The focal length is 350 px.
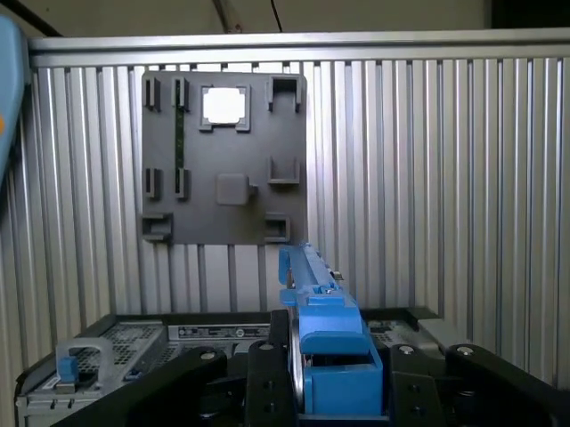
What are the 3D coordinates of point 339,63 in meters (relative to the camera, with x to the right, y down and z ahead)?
(0.071, -0.199, 0.451)

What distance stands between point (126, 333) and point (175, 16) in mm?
1210

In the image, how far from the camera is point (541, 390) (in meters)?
0.089

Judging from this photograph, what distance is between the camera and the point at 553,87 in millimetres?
461

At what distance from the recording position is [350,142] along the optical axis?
0.455 m

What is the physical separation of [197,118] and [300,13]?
3.386ft

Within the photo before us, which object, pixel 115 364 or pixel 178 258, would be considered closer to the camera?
pixel 115 364

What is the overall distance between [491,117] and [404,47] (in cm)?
14.6

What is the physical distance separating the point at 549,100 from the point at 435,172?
0.181 m

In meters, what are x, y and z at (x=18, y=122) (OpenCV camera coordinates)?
(-0.339, -0.122, 0.443)

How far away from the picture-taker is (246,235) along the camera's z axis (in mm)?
452

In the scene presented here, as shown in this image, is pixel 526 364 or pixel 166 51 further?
pixel 526 364

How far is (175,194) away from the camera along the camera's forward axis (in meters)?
0.425

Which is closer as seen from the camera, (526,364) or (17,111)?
(17,111)

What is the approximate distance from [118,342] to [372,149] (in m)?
0.384

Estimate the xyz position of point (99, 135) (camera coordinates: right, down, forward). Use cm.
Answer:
(-23.6, -10.6, 44.7)

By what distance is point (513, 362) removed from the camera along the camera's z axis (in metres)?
0.479

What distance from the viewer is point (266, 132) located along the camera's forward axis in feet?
1.458

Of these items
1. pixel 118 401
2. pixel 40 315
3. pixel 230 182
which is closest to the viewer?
pixel 118 401

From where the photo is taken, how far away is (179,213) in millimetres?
447

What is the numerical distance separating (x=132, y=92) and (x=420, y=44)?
37.9cm

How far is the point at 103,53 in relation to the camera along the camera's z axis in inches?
17.58

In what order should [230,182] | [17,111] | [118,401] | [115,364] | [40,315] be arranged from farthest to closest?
[40,315]
[17,111]
[115,364]
[230,182]
[118,401]
